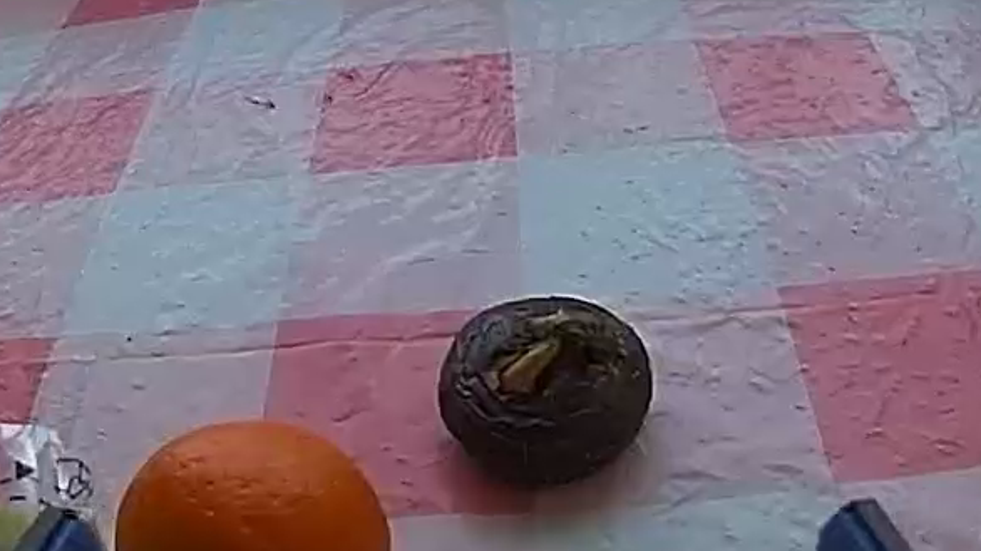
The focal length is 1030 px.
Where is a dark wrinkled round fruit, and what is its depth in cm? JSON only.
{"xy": [546, 384], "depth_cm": 18.6}
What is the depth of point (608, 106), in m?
0.29
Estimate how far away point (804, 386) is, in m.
0.20
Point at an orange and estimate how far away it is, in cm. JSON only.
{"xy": [248, 535], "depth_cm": 14.9}
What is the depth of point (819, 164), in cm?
26.0
